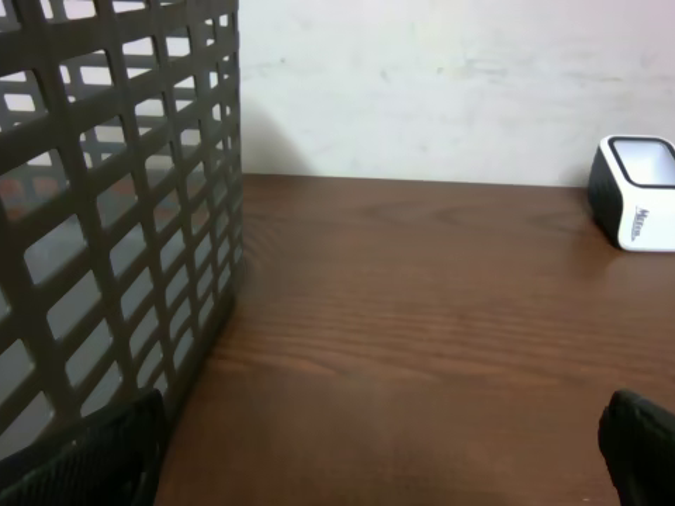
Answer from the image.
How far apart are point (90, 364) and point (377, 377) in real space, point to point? The vector from point (90, 364) to point (377, 377) has a length of 18.4 cm.
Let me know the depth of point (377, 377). From the viewpoint of this photo, point (377, 377) is 32.0 cm away.
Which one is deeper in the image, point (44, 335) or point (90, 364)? Between point (90, 364) and point (44, 335), the object deeper in the scene is point (90, 364).
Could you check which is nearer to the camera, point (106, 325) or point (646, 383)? Of point (106, 325) and point (646, 383), the one in front from the camera's view is point (106, 325).
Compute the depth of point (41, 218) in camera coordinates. In this image, the depth of point (41, 218) is roughly 15.0 cm.
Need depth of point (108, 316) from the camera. Looking through the camera, point (108, 316) is about 19.4 cm away.
